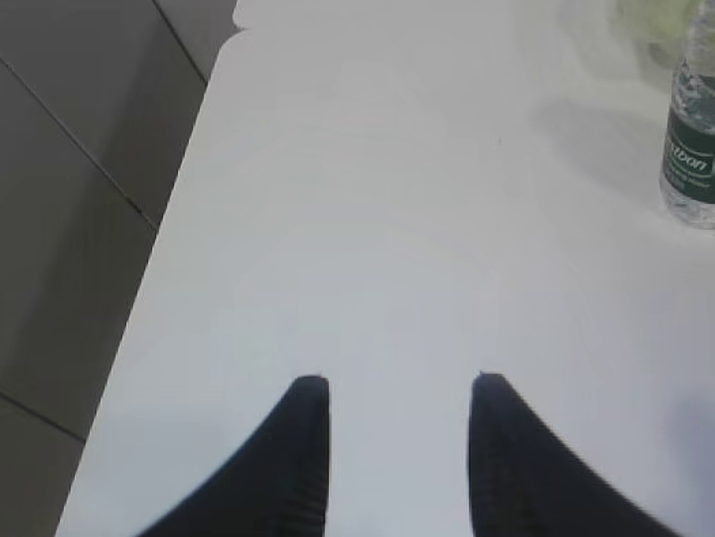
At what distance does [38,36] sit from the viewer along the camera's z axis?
1.019m

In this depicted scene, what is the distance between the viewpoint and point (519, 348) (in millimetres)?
386

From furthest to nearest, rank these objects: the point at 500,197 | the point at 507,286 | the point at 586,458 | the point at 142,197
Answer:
1. the point at 142,197
2. the point at 500,197
3. the point at 507,286
4. the point at 586,458

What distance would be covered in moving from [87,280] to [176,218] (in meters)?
0.607

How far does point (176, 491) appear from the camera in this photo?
400 millimetres

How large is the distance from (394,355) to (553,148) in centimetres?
18.6

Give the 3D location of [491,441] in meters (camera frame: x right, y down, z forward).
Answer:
(0.019, 0.025, 0.097)

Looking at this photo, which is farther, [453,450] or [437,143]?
[437,143]

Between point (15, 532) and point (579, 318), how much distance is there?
31.13 inches

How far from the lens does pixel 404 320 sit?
0.419 metres

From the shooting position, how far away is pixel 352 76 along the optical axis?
0.566 metres

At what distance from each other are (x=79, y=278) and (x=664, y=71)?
87.8 cm

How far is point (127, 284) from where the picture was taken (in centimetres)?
117.3

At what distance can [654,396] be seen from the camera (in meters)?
0.351

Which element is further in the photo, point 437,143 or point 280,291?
point 437,143

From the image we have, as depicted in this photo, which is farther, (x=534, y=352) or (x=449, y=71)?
(x=449, y=71)

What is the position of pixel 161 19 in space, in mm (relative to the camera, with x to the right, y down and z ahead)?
(-403, -512, 1390)

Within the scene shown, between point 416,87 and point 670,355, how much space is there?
0.948 feet

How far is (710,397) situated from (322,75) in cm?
39.4

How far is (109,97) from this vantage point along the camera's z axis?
1.184 m

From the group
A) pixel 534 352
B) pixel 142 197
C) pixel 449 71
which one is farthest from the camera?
pixel 142 197

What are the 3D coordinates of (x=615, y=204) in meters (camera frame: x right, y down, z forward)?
(0.165, -0.041, 0.422)

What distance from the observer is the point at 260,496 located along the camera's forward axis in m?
0.081
